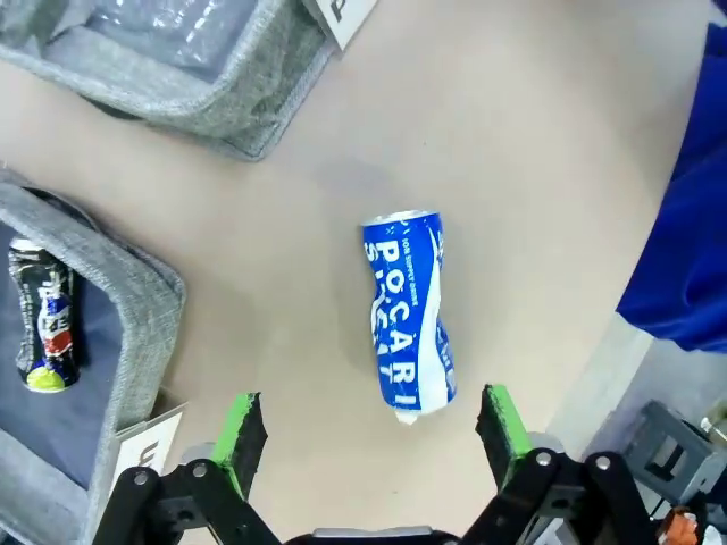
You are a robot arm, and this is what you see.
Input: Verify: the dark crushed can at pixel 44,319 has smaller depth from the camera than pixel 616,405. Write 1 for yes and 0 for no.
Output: 1
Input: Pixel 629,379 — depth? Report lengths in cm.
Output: About 127 centimetres.
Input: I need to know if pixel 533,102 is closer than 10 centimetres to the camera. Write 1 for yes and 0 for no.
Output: 0
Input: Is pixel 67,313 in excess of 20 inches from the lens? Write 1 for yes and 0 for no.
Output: 0
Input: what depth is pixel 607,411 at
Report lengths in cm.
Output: Its depth is about 129 centimetres.
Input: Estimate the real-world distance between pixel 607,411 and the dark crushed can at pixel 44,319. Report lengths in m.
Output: About 1.62 metres, straight-line.
